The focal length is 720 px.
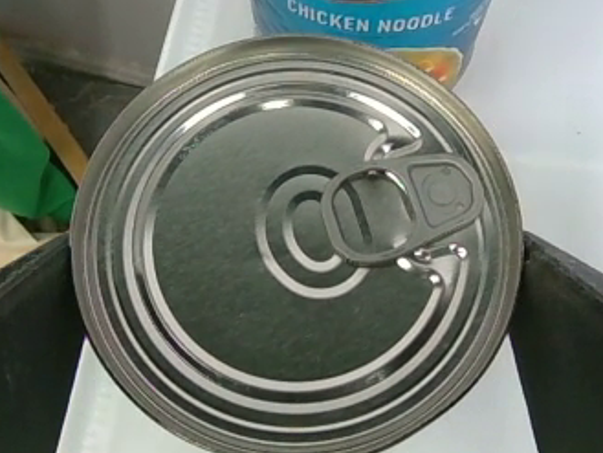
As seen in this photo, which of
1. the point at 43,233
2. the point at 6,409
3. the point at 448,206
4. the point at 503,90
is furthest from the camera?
the point at 43,233

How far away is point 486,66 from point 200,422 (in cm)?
19.2

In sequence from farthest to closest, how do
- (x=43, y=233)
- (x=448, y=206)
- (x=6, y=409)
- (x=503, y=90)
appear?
(x=43, y=233)
(x=503, y=90)
(x=448, y=206)
(x=6, y=409)

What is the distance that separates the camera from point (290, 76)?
0.442 feet

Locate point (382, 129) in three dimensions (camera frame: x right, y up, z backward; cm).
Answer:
(1.5, 1.8, -13.5)

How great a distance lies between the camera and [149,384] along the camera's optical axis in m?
0.125

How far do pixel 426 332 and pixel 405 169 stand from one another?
0.030 m

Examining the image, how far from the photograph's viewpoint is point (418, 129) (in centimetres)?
13.4

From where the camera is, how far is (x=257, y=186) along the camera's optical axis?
13.3cm

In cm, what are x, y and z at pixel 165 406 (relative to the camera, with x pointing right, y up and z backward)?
(-2.3, -3.0, -12.4)

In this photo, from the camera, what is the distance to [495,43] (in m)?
0.270

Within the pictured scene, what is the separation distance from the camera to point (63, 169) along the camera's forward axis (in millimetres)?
558

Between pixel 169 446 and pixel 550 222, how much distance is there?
146 millimetres

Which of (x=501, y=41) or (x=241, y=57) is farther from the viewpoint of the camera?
(x=501, y=41)

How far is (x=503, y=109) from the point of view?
26.1 cm

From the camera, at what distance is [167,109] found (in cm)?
13.2

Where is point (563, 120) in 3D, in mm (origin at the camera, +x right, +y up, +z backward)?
(95, 39, -258)

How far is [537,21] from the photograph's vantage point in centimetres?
27.1

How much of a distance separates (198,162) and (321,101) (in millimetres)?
26

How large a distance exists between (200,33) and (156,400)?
0.183m

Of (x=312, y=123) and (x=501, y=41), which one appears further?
(x=501, y=41)

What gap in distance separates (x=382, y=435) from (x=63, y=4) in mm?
512
